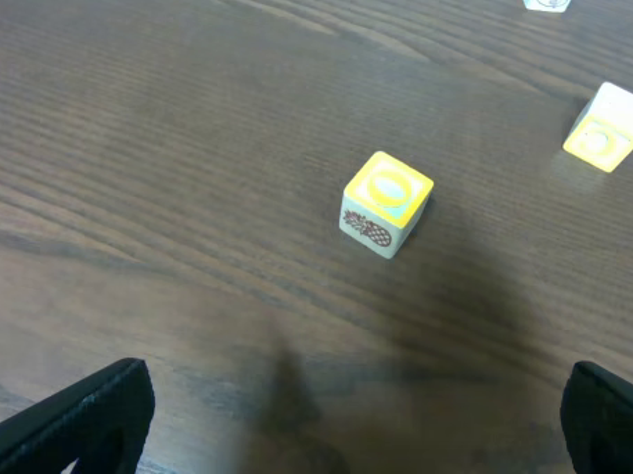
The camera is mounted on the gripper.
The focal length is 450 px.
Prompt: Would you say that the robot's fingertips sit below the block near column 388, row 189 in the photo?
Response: Yes.

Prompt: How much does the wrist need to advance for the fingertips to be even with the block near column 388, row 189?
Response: Something like 10.8 centimeters.

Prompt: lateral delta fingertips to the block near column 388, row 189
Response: Probably 1.5 centimeters to the right.

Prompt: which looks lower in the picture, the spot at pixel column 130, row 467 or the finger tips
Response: The spot at pixel column 130, row 467 is lower in the picture.

